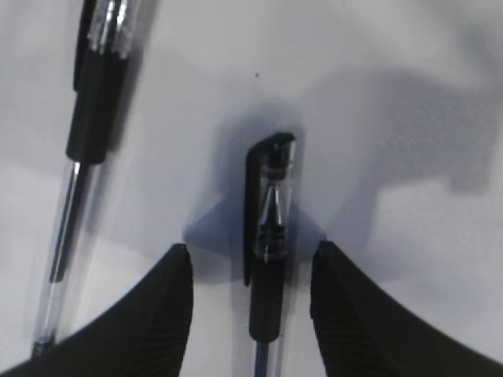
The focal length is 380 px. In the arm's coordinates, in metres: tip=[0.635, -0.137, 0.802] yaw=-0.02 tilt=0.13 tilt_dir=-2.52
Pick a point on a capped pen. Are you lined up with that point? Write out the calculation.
Capped pen: pixel (269, 236)
Spot straight below the gripper: (249, 254)
Offset right in the picture ≈ 0.006 m
Offset up in the picture ≈ 0.012 m
Picture right, in the arm's axes = (cos(yaw), sin(yaw)) = (cos(-0.02), sin(-0.02)) = (1.000, -0.020)
Picture up, in the arm's axes = (-sin(yaw), cos(yaw)) = (0.020, 1.000)
Move = offset right * picture right + offset up * picture up = 0.006 * (1.000, -0.020) + 0.012 * (0.020, 1.000) = (0.006, 0.012) m
Goal = tip + move = (0.635, -0.137) + (0.006, 0.012) = (0.641, -0.125) m
Distance to move = sqrt(0.006^2 + 0.012^2) = 0.013 m
Lined up (within 0.02 m)? 0.013 < 0.02, so yes
